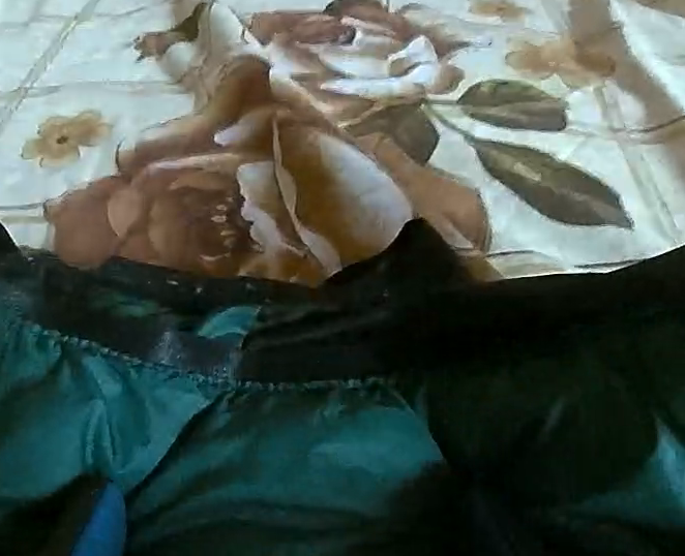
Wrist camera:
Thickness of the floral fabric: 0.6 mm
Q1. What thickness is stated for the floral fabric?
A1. The stated thickness of the floral fabric is 0.6 mm.

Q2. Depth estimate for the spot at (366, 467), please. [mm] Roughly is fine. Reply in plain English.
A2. It's roughly 119 millimetres from the lens.

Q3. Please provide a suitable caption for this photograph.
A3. A shiny garment-like fabric with a dark band lies on a cloth printed with large flowers.

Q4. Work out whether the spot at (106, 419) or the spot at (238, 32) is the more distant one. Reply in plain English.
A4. I think the spot at (238, 32).

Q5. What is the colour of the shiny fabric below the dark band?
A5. The shiny fabric is teal green.

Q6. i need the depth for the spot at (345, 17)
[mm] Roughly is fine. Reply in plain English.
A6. Roughly 346 millimetres from the viewpoint.

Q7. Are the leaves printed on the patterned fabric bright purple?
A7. No, they are dull green.

